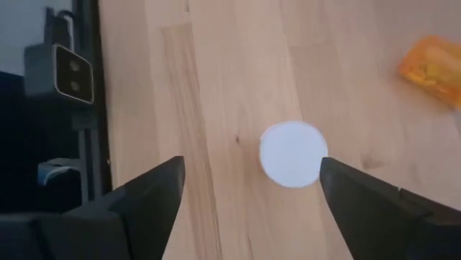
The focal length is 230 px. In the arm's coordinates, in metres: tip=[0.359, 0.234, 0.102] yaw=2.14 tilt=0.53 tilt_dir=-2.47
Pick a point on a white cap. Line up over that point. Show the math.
White cap: at (293, 148)
Going straight down, the gripper lands at: (249, 169)
Error right in the picture ≈ 0.029 m
Error up in the picture ≈ 0.014 m
Picture right, in the arm's axes = (cos(yaw), sin(yaw)) = (cos(2.14), sin(2.14)) = (-0.539, 0.842)
Picture up, in the arm's axes = (-sin(yaw), cos(yaw)) = (-0.842, -0.539)
Move = error right · picture right + error up · picture up = 0.029 · (-0.539, 0.842) + 0.014 · (-0.842, -0.539) = (-0.027, 0.017) m
New position = tip + move = (0.359, 0.234) + (-0.027, 0.017) = (0.332, 0.251) m
Length of the move = √((-0.027)² + 0.017²) = 0.032 m
Lined up already (within 0.02 m)? 0.032 ≥ 0.02, so no
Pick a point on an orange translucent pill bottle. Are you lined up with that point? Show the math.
Orange translucent pill bottle: at (429, 67)
Going straight down, the gripper lands at: (249, 169)
Error right in the picture ≈ 0.155 m
Error up in the picture ≈ 0.084 m
Picture right, in the arm's axes = (cos(yaw), sin(yaw)) = (cos(2.14), sin(2.14)) = (-0.539, 0.842)
Picture up, in the arm's axes = (-sin(yaw), cos(yaw)) = (-0.842, -0.539)
Move = error right · picture right + error up · picture up = 0.155 · (-0.539, 0.842) + 0.084 · (-0.842, -0.539) = (-0.154, 0.085) m
New position = tip + move = (0.359, 0.234) + (-0.154, 0.085) = (0.205, 0.319) m
Length of the move = √((-0.154)² + 0.085²) = 0.176 m
Lined up (within 0.02 m)? 0.176 ≥ 0.02, so no
